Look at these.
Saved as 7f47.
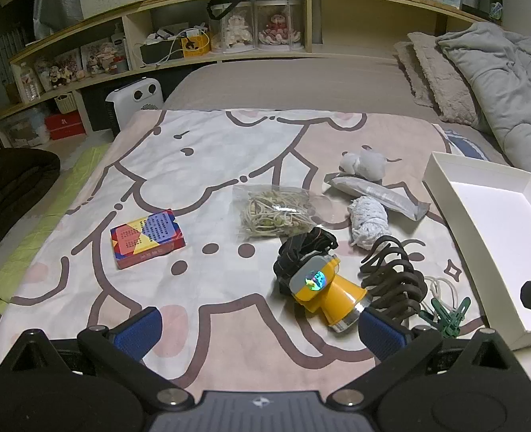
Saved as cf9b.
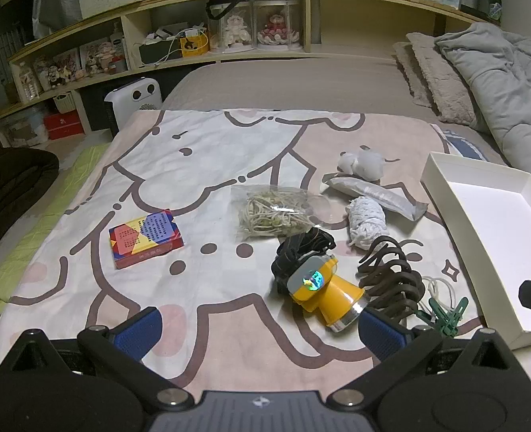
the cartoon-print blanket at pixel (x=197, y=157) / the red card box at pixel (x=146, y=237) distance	0.209 m.
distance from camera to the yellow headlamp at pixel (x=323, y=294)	0.268 m.
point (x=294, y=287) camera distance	0.257 m.
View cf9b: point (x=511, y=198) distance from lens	0.424 m.
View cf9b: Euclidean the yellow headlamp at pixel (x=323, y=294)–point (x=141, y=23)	1.320 m.
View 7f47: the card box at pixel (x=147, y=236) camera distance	0.348 m.
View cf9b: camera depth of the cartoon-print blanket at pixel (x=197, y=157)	0.509 m.
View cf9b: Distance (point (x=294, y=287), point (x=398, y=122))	0.499 m.
